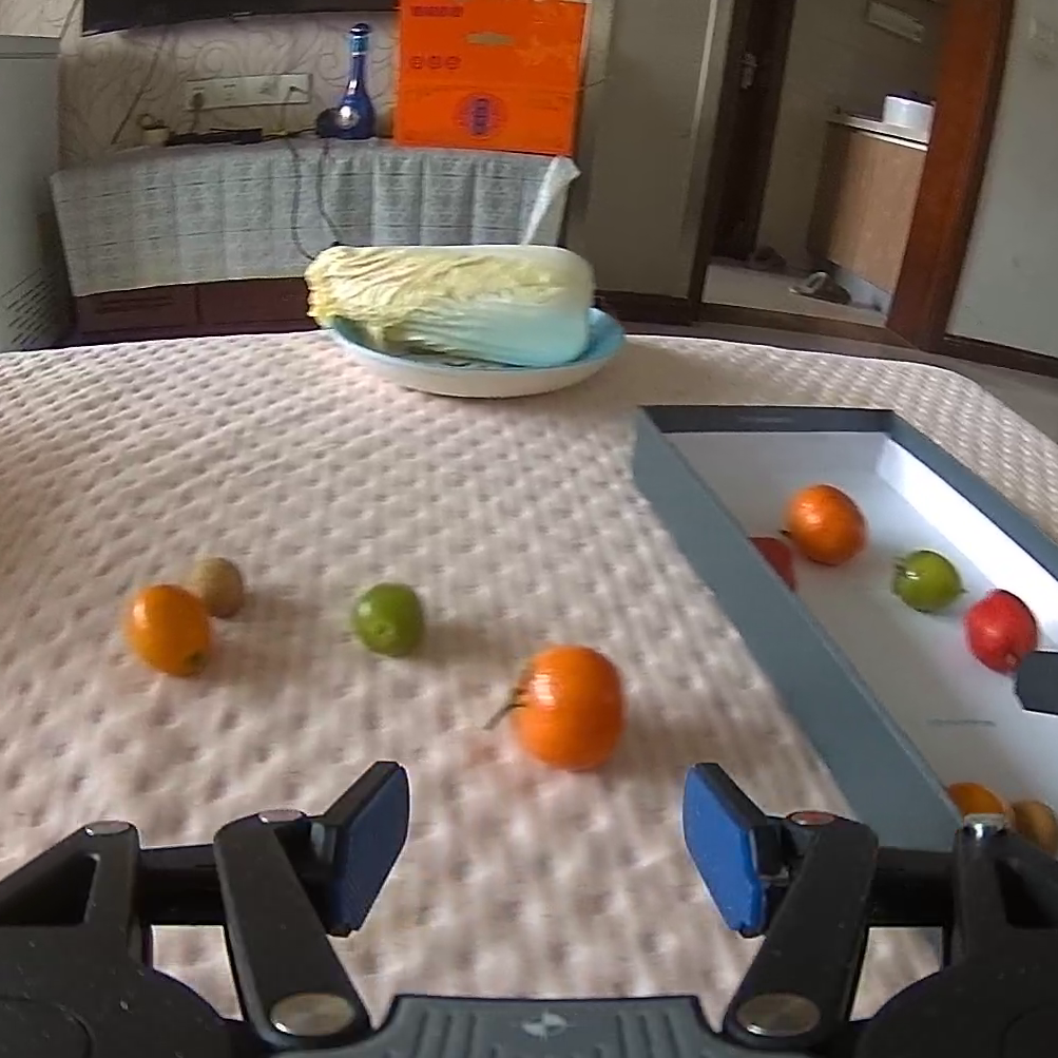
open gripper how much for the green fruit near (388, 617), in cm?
3 centimeters
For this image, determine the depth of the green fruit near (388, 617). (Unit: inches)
11 inches
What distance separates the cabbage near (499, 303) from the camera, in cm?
48 centimeters
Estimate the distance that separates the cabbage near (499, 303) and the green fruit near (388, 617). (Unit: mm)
283 millimeters
